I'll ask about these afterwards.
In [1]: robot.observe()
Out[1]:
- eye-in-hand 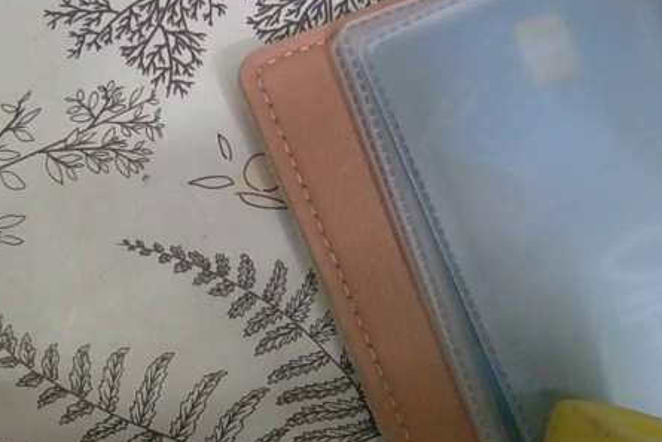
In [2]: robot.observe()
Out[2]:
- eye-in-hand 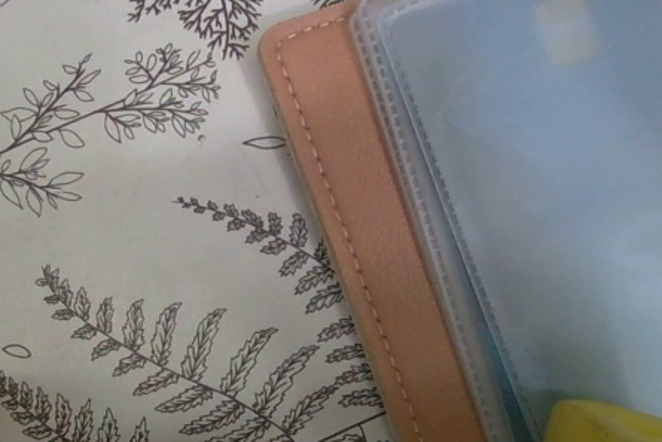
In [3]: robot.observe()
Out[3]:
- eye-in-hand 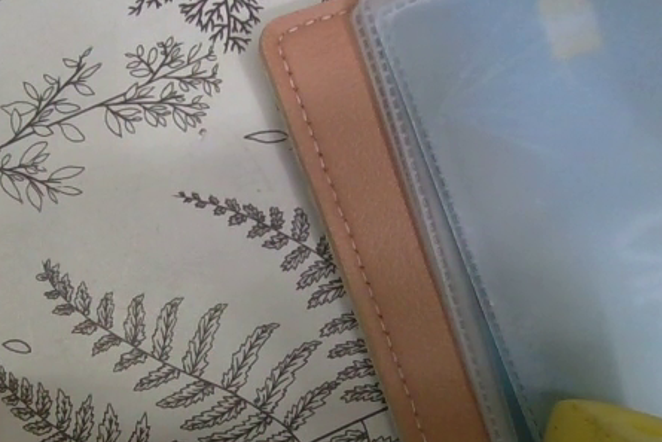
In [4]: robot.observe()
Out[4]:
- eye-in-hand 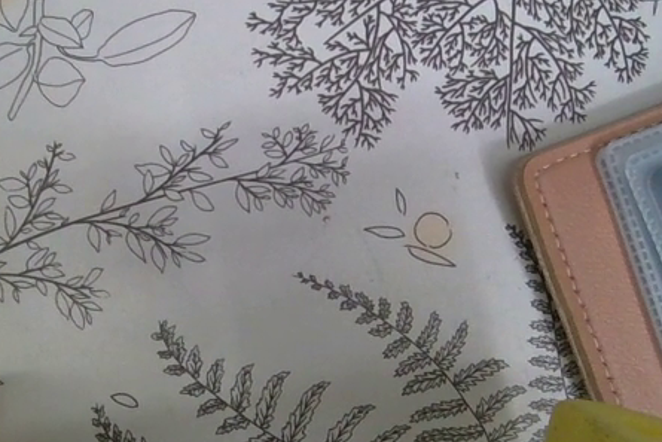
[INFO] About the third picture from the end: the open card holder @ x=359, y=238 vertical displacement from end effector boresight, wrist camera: Up 2.4 centimeters
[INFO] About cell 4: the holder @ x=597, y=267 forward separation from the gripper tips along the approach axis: 2.7 centimeters
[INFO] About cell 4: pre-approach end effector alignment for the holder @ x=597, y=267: Right 6.6 centimeters; up 1.6 centimeters
